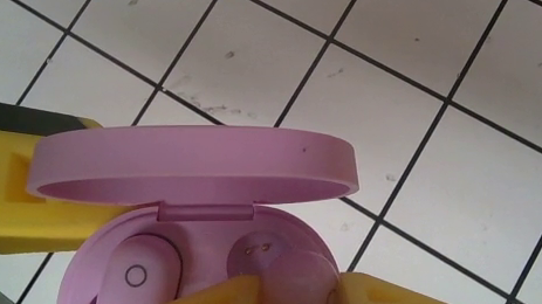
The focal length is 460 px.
Reading across the image the way English is read, which one comes earlier, the raised lid at (197,165) or the earbud at (301,292)?
[A] the raised lid
[B] the earbud
Answer: A
If crop_x is updated from the earbud at (301,292)'s center x to the raised lid at (197,165)'s center x, does the crop move toward the left or right?
[A] right
[B] left
Answer: B
